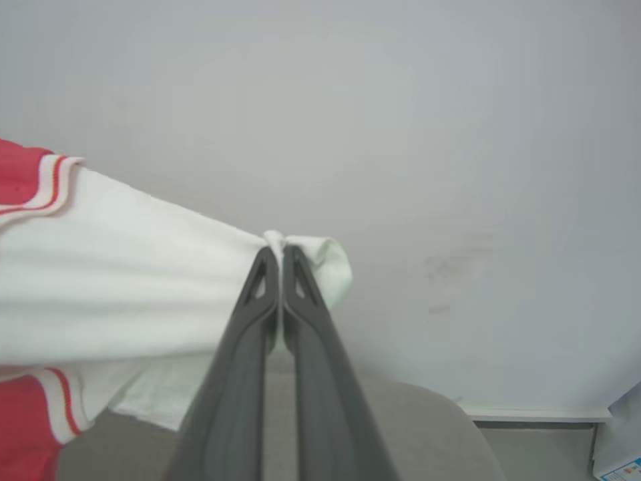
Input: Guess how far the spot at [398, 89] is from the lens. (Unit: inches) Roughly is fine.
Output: I'd estimate 14 in.
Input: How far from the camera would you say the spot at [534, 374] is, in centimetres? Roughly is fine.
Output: Depth: 66 cm.
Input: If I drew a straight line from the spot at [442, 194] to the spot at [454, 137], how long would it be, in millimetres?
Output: They're about 71 mm apart.
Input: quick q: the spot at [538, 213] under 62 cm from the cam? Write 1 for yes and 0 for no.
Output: 1
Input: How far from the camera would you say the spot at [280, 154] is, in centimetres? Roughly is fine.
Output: 37 cm, roughly.
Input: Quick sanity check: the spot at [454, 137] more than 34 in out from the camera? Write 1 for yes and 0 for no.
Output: 0
